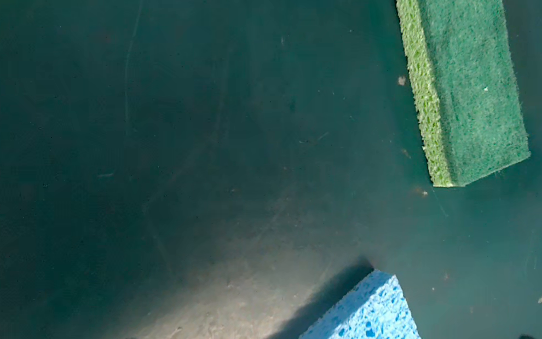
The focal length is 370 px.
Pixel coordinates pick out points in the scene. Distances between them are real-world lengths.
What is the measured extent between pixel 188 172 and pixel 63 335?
63mm

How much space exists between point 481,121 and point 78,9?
196 millimetres

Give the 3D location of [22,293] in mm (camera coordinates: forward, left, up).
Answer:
(137, 78, -36)

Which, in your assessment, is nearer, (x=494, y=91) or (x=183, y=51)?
(x=183, y=51)

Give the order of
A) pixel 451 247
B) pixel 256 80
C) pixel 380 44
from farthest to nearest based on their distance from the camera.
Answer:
pixel 451 247
pixel 380 44
pixel 256 80

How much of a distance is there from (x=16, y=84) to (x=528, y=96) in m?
0.291

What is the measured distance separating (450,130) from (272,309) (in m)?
0.121

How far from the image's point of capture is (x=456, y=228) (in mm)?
212

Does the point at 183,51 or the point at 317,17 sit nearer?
the point at 183,51

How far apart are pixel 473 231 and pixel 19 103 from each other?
23.1 cm

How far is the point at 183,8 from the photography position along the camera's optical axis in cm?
15.2

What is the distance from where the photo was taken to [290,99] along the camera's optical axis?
6.69 inches

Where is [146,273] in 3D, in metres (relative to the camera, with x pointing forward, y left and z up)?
(0.150, 0.044, -0.035)

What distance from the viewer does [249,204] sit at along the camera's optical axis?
16.4cm

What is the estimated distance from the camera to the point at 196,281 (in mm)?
157

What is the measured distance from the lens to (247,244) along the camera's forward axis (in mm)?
164

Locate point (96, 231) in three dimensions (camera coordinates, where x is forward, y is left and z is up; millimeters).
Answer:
(144, 59, -19)

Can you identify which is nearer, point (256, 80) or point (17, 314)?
point (17, 314)

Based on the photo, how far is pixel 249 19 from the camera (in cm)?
16.2

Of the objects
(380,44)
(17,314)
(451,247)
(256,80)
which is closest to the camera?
(17,314)

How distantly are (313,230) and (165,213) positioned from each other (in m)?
0.066

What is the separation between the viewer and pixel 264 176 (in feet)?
0.546

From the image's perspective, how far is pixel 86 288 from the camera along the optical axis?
5.65 inches
